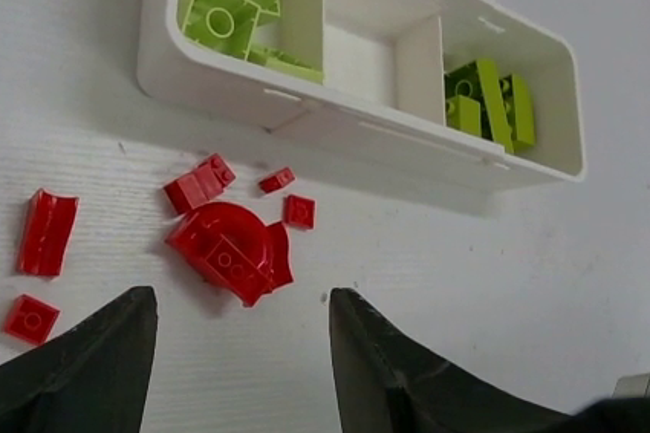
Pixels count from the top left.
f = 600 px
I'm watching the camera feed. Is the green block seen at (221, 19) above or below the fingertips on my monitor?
above
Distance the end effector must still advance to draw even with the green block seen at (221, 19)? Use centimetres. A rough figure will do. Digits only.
15
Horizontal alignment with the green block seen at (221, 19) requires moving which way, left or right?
left
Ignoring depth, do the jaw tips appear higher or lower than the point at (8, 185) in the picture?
lower
